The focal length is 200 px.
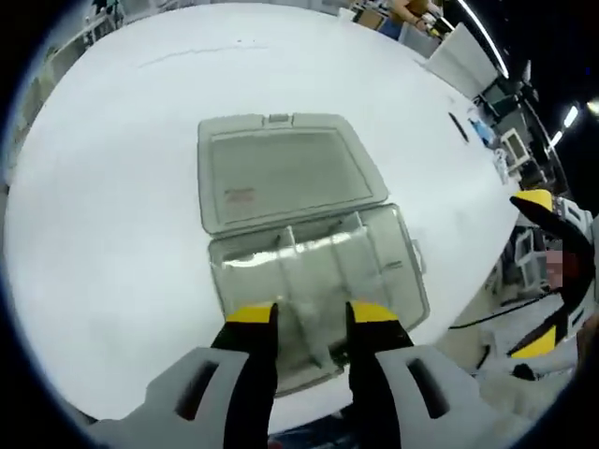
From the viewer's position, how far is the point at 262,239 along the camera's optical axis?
15.0 centimetres

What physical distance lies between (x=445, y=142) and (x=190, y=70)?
1.761 feet

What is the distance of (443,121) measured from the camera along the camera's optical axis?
41.6 centimetres

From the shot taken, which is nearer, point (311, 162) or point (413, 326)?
point (413, 326)

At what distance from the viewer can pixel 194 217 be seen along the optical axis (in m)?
0.157

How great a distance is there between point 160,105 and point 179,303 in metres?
0.242

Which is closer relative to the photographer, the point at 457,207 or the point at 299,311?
the point at 299,311

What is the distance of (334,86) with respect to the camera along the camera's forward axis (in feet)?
0.934

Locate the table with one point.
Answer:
(113, 186)

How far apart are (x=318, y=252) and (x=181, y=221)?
0.130 metres

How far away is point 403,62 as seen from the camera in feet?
1.755

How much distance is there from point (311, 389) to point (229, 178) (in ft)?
0.685

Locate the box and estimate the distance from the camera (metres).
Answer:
[309, 252], 0.181 metres

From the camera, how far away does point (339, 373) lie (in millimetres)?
108

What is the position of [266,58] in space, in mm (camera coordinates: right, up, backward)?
(-74, 285, -265)

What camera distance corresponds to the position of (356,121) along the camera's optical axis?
0.266 meters

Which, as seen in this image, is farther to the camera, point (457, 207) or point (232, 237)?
point (457, 207)

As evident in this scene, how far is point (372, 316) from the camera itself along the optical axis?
0.280 feet

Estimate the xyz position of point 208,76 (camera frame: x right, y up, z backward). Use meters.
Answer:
(-0.149, 0.213, -0.215)
